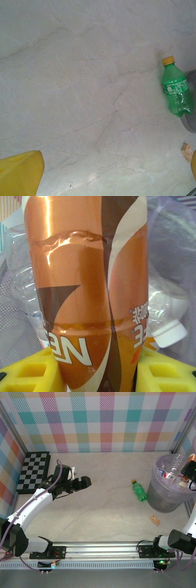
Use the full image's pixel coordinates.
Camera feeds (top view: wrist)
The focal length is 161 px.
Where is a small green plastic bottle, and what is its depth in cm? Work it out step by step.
Position in the image: (176, 90)
Edges: (166, 57), (184, 113)
Size in pixels = sqrt((184 - 166)^2 + (113 - 57)^2) = 59 px
Physical size: about 15.2 cm
Distance = focal length * physical size / size in pixels = 161 * 15.2 / 59 = 41.5 cm
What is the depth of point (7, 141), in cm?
21.6
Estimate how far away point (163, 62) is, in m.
0.414
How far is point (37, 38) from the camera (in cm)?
25.0
